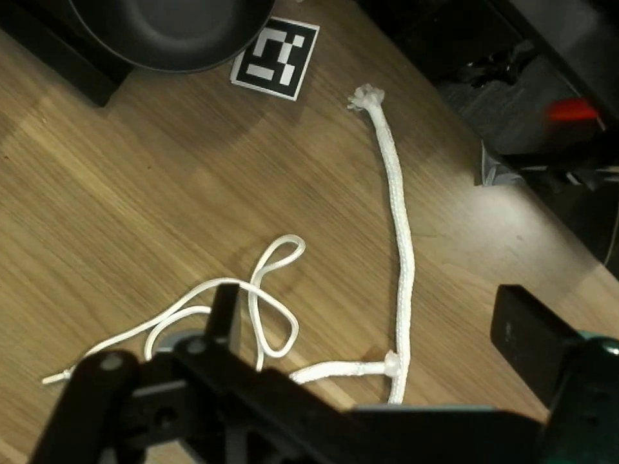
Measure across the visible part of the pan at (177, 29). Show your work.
True size ~ 13.1 cm
Edge pixels: (91, 36), (256, 36)
Apparent size = 256 - 91 = 165 px
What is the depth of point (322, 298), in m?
0.483
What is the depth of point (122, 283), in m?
0.470
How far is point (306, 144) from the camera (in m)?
0.457
